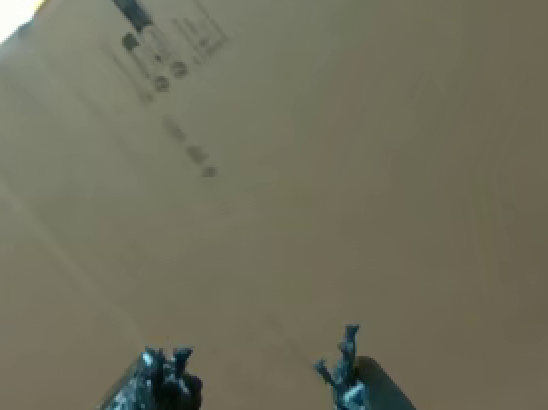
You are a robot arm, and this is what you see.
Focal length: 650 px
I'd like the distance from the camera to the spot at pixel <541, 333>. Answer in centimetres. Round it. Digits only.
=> 70
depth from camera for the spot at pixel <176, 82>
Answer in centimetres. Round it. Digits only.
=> 64
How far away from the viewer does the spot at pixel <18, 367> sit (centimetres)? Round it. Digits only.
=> 76
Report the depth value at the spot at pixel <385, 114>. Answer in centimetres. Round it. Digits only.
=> 63
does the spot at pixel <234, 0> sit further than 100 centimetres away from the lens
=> no
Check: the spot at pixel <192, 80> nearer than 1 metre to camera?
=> yes
